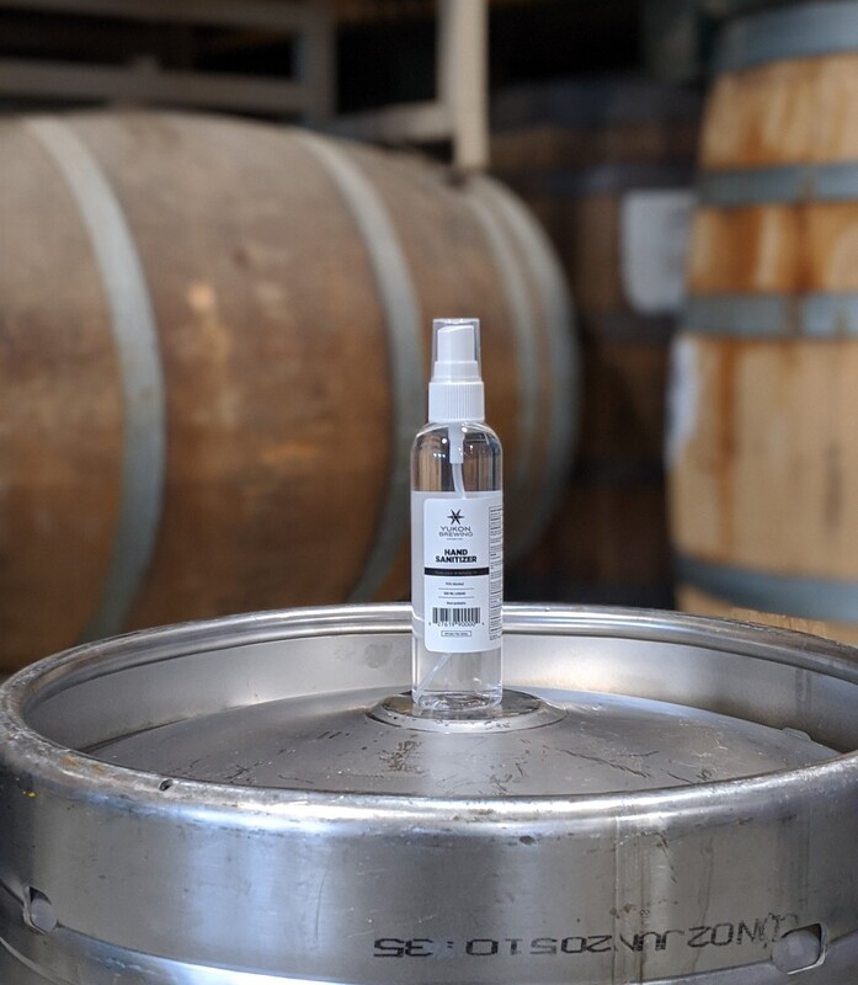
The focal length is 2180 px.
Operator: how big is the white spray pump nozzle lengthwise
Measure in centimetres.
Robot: ~4.4 cm
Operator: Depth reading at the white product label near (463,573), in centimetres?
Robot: ~90.4 cm
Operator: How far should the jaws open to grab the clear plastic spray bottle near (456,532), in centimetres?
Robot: ~3.7 cm
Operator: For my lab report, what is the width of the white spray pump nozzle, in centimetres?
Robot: ~2.0 cm
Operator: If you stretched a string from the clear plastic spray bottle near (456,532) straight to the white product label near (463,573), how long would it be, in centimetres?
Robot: ~1.7 cm
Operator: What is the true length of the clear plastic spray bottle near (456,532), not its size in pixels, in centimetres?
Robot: ~16.4 cm
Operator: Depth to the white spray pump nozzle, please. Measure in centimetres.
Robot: ~92.2 cm
